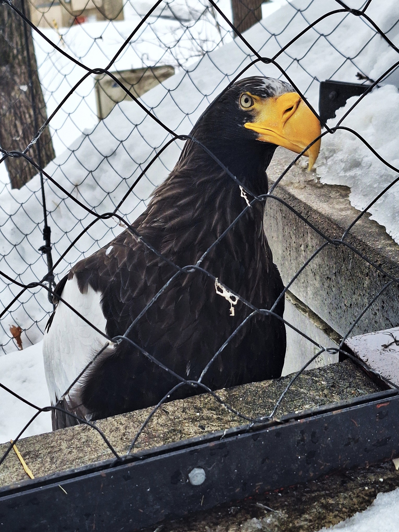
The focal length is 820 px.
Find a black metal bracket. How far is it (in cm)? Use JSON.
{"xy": [336, 96], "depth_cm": 136.0}
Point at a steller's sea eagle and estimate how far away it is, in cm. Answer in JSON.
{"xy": [192, 289], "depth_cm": 99.1}
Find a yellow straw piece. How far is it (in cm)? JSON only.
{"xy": [22, 461], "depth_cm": 78.9}
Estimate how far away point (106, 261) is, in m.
1.003
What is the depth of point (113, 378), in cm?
99.0
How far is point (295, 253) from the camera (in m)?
1.267
